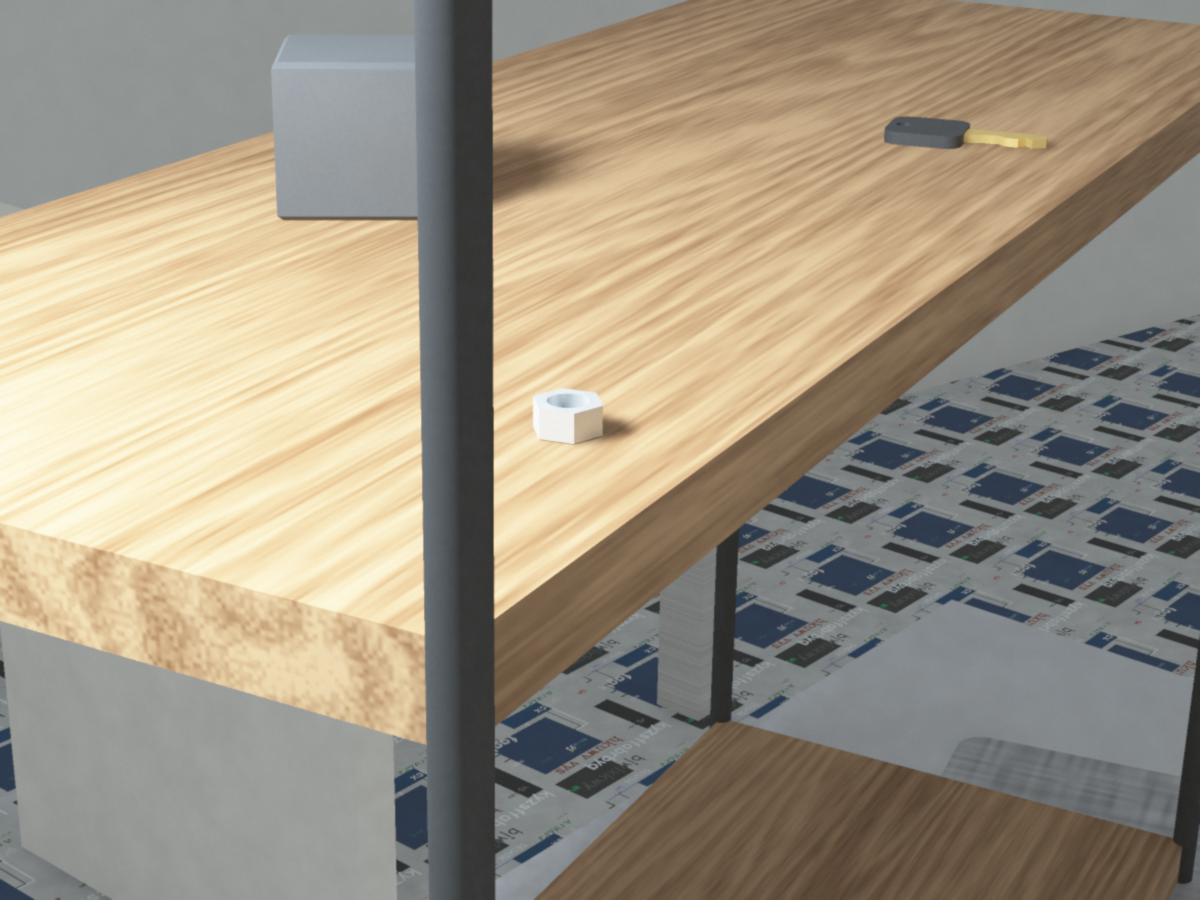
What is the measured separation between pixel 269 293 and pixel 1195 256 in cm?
420.2

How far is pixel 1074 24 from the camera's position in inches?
25.81

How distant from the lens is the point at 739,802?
770mm

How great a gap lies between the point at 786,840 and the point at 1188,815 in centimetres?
14.0

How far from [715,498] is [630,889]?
426 millimetres

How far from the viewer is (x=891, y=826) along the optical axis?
2.481 ft

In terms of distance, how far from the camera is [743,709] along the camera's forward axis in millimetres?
2792

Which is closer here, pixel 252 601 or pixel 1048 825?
pixel 252 601

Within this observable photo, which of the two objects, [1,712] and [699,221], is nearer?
[699,221]

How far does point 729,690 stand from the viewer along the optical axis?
32.34 inches

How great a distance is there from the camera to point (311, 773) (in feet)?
6.719

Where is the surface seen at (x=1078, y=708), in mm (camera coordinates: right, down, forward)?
(197, 106, 874)

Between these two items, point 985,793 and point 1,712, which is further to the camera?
point 1,712

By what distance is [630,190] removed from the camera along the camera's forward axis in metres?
0.456

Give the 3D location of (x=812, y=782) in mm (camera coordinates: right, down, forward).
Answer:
(78, 123, 784)

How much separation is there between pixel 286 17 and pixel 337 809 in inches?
51.32

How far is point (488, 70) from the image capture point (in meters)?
0.227
